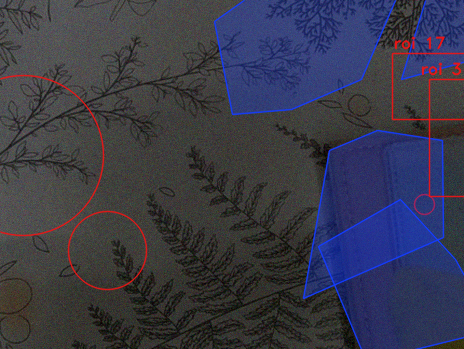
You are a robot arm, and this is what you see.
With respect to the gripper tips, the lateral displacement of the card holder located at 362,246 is 56 millimeters to the right.
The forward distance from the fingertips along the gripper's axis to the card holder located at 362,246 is 30 millimeters.
